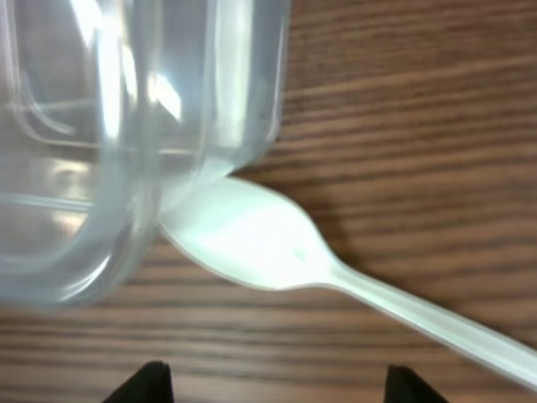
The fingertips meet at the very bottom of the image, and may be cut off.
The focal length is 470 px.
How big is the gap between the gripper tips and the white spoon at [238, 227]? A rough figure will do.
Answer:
About 7cm.
